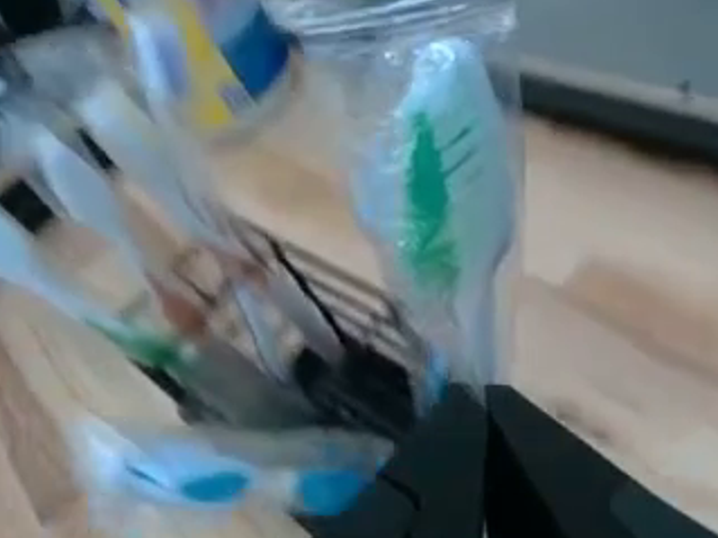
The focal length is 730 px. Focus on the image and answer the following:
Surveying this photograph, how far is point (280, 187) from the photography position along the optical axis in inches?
20.27

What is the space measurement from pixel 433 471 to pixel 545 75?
400mm

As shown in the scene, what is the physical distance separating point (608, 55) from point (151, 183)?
1.895 meters

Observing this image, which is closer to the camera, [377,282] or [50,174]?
[50,174]

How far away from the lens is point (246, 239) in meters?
0.291

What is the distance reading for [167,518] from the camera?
364mm

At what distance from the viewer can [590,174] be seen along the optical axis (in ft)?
1.278

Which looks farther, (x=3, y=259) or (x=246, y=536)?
(x=246, y=536)

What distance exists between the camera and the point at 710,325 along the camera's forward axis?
301 millimetres

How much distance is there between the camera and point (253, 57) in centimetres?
55.5

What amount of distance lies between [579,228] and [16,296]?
42.7 cm

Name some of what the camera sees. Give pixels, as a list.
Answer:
- clear plastic wrapper (433, 199)

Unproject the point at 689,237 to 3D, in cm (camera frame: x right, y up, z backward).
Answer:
(15.6, 1.5, -33.4)

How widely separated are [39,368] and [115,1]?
0.249 meters

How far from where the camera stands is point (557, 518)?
0.065 meters

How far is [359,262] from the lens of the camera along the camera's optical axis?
42.6 cm

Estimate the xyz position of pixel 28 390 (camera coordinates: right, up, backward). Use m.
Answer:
(-0.213, -0.079, -0.489)

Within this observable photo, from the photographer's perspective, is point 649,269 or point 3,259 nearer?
point 3,259
